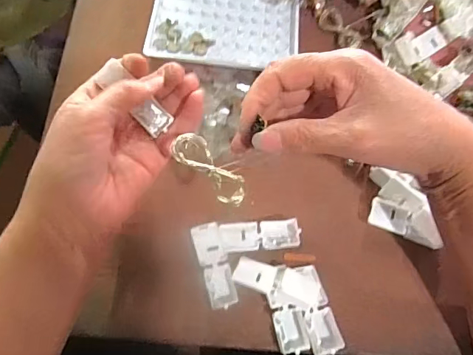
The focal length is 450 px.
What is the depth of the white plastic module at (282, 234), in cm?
31.7
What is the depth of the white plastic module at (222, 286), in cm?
30.0
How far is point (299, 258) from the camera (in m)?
0.314
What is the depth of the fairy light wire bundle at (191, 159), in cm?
26.1
